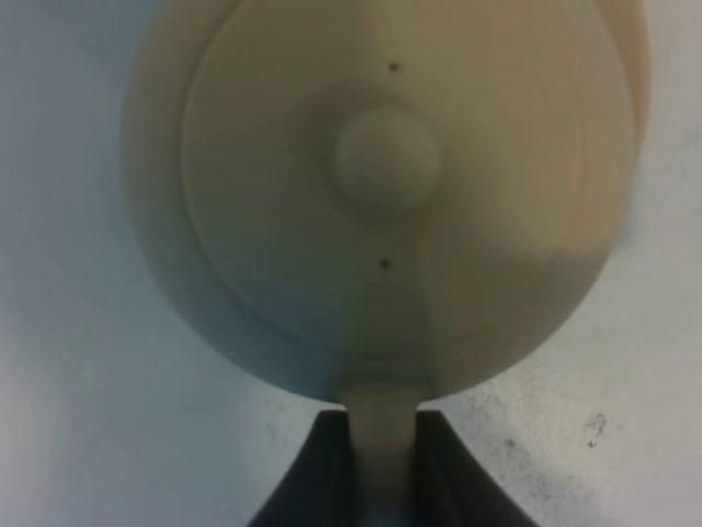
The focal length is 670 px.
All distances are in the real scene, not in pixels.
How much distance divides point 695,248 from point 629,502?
0.069 m

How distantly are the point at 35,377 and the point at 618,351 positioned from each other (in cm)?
15.2

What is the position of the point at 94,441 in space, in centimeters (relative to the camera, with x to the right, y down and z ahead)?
(-6.9, 4.9, 18.2)

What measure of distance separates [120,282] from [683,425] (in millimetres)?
150

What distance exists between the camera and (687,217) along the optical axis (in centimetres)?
16.4

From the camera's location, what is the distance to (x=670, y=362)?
6.74 inches

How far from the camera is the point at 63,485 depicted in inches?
7.27

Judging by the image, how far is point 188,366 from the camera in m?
0.176

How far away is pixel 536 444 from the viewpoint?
177 millimetres

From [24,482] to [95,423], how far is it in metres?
0.028

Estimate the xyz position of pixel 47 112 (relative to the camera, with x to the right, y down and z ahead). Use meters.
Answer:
(-0.074, -0.036, 0.165)

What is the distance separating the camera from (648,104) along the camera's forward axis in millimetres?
159

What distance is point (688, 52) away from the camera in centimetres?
15.6

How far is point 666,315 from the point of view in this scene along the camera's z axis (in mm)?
169

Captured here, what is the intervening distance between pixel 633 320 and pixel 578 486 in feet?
0.155

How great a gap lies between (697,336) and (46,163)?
6.63 inches

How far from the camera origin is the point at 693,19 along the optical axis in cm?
15.4

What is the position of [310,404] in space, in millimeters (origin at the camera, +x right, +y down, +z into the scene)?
(-10, 38, 176)
